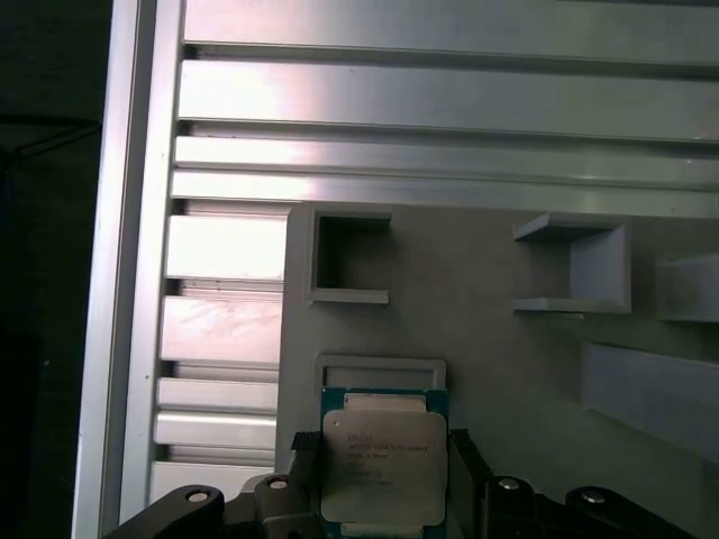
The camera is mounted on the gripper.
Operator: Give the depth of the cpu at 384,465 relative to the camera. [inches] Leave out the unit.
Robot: 5.9
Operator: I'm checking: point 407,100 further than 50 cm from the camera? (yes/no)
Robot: No.
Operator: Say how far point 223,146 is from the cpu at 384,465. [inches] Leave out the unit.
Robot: 6.6
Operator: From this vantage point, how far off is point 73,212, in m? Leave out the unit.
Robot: 1.081
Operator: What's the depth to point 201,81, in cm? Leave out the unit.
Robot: 22.5
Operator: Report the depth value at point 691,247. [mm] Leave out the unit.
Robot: 212
